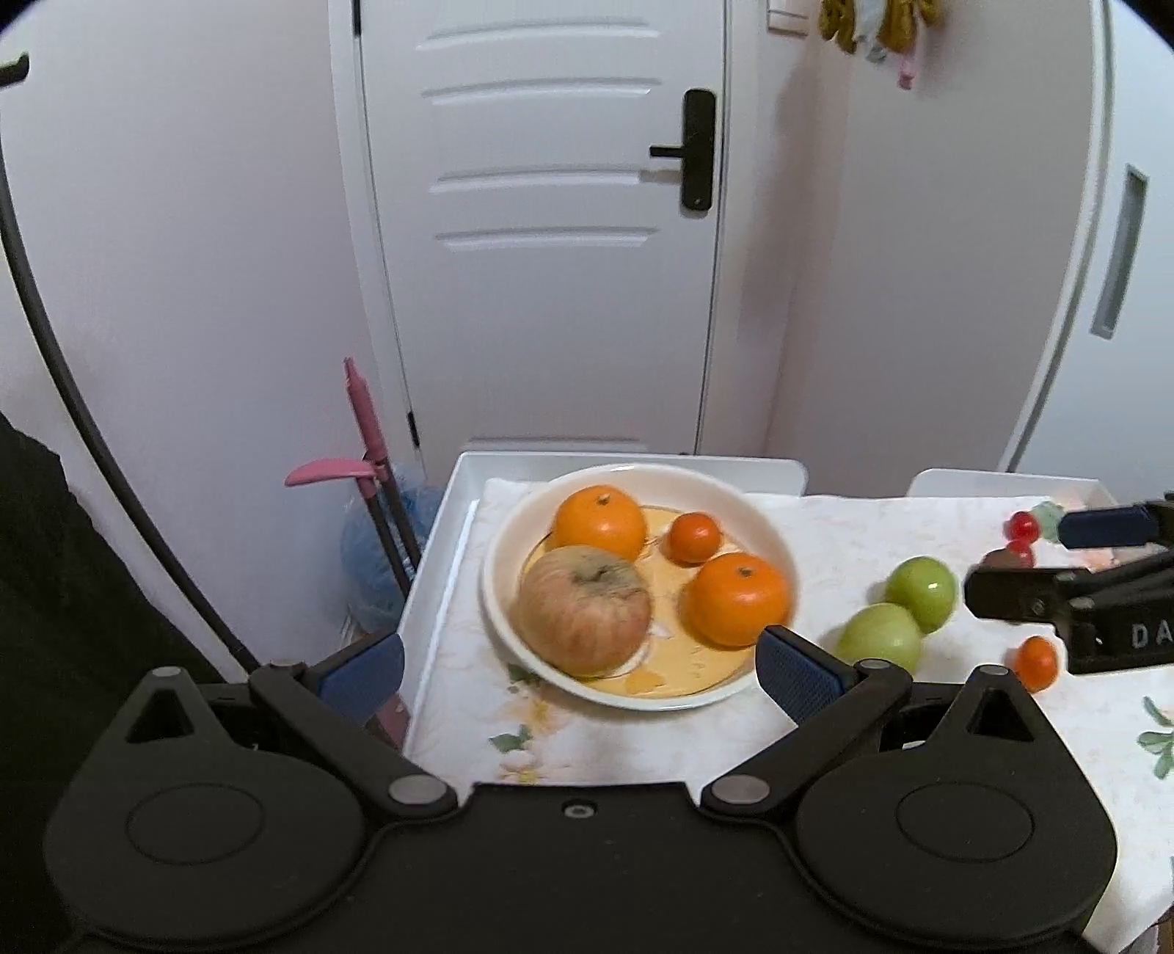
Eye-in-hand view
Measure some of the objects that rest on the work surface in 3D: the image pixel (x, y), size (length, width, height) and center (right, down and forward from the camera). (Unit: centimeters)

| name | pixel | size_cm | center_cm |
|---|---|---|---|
| brown round fruit | [585, 610] | [6.3, 6.2, 6.6] | [0.0, 8.1, 28.6] |

